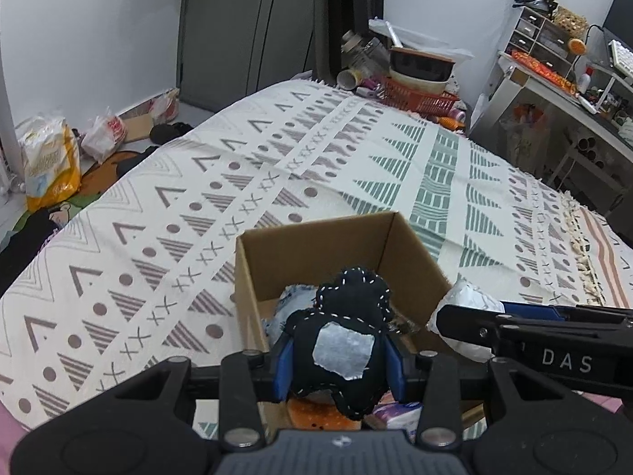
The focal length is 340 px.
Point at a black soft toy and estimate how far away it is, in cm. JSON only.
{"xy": [340, 349], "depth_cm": 13.2}
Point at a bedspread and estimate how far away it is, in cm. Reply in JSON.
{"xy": [132, 286], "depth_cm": 31.0}
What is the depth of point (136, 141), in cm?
116.5
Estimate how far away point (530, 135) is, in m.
0.90
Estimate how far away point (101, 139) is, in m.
0.98
